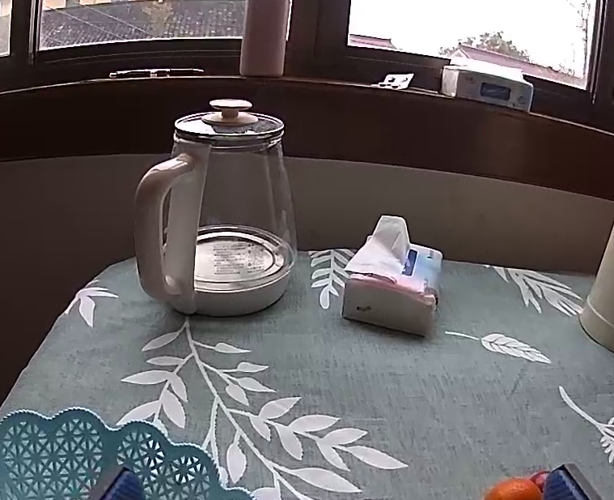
[request] Between the surface at [315, 323] and the surface at [79, 447], which is nearer the lens?
[reply] The surface at [79, 447]
[request] Which object has the greater depth, the surface at [98, 318] or the surface at [589, 192]?
[reply] The surface at [589, 192]
[request] Ranking the surface at [482, 459] and the surface at [446, 35] by distance from the camera, which comes out farther?
[reply] The surface at [446, 35]
[request] Find the depth of the surface at [424, 103]. I need it in cm. Say it as you would aloud.
[reply] Seventy centimetres
[request] What is the Euclidean distance between the surface at [315, 323] and the surface at [79, 447]? I need it in cm. Say it as you would aloud.
[reply] Twenty-eight centimetres
[request] The surface at [446, 35] and the surface at [98, 318]: distance? I need it in cm. Say it as you would aloud.
[reply] Seventy-four centimetres
